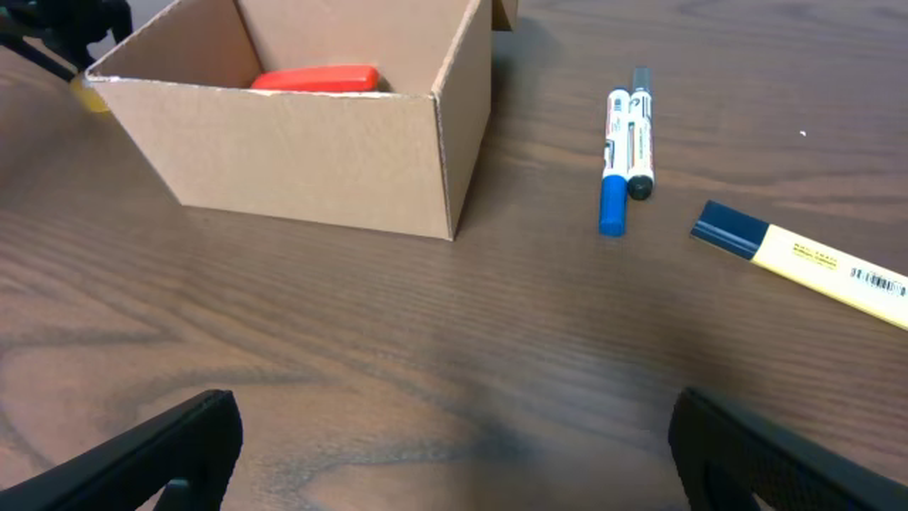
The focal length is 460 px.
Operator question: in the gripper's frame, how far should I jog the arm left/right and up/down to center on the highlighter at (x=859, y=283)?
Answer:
right 201 mm, down 36 mm
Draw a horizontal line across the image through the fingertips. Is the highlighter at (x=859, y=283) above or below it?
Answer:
above
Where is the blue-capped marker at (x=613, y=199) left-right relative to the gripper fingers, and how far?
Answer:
right 95 mm
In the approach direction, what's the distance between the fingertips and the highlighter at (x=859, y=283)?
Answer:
128 mm
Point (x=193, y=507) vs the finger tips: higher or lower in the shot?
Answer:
lower
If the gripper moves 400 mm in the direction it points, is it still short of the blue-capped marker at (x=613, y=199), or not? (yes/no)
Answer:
no
